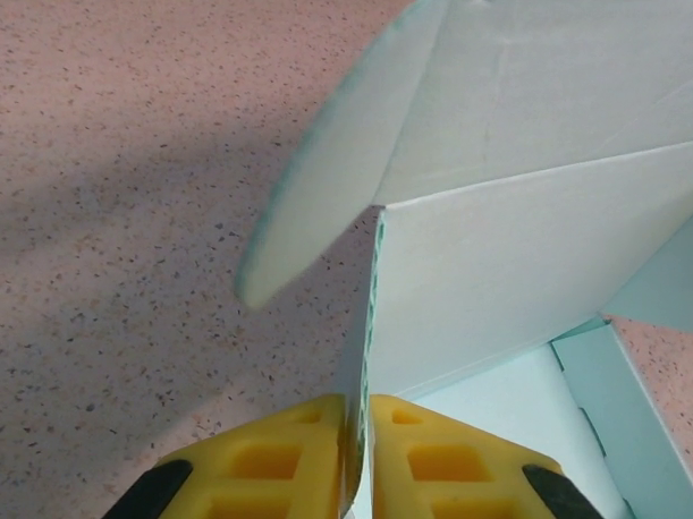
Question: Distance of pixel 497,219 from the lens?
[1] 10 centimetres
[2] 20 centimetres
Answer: 1

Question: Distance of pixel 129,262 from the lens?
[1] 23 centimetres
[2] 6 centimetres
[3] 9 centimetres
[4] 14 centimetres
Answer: 1

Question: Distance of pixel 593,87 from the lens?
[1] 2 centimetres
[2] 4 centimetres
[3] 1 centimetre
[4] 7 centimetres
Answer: 4

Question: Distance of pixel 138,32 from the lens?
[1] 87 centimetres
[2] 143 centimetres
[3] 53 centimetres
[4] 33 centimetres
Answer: 4

